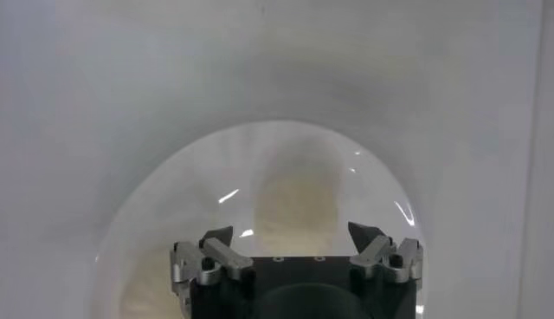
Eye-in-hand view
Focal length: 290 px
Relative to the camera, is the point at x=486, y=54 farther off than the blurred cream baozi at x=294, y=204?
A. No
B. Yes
B. Yes
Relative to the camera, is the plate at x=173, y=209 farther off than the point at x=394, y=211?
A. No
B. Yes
A. No
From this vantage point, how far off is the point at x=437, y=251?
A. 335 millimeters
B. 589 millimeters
A. 335 millimeters
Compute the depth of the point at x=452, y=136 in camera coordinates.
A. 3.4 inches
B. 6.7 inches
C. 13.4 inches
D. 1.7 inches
C. 13.4 inches
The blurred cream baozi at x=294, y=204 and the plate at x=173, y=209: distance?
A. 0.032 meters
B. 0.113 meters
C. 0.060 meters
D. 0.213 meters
B. 0.113 meters
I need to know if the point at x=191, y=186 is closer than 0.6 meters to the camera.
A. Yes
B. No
A. Yes
